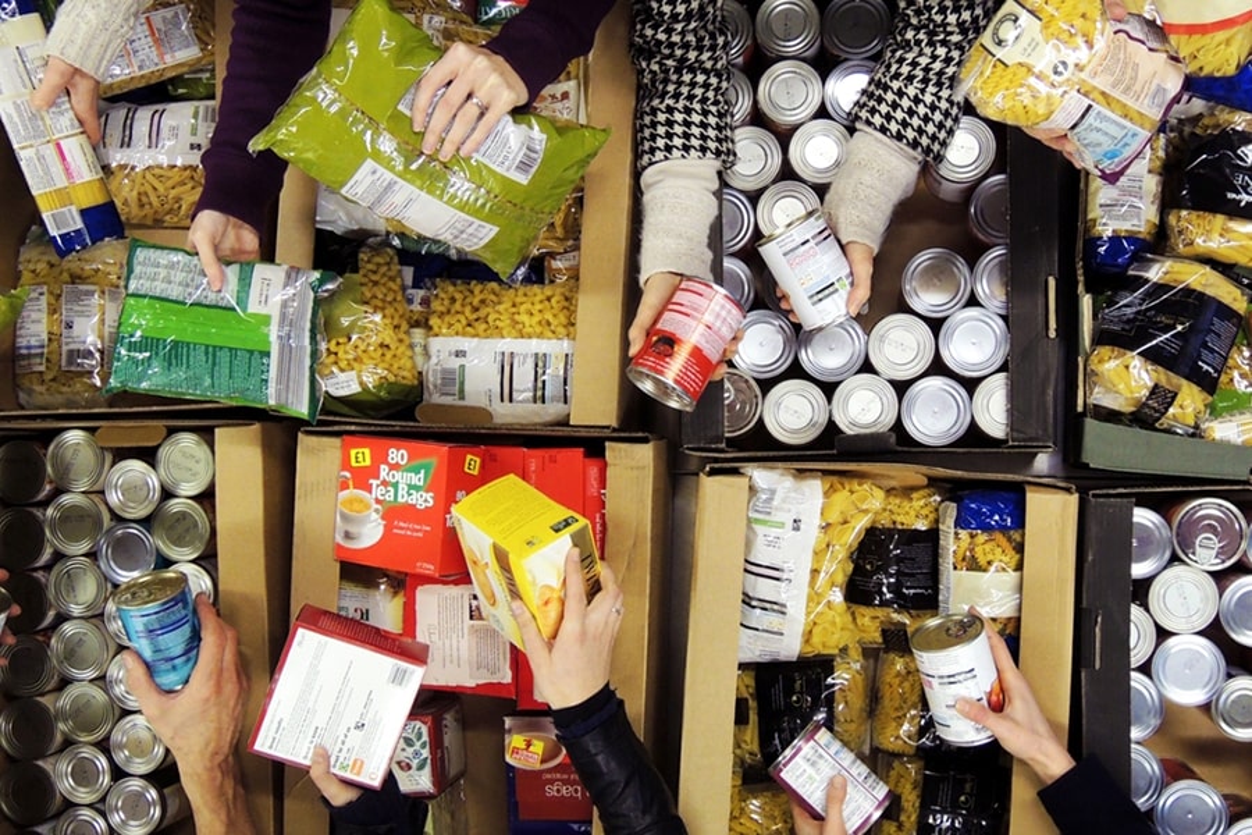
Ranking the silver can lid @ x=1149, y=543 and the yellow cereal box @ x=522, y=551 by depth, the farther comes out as the silver can lid.
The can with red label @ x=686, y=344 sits 1.30 m from the camera.
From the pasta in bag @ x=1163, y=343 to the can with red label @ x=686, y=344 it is 0.51 m.
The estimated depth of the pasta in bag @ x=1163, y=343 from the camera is 1.43 m.
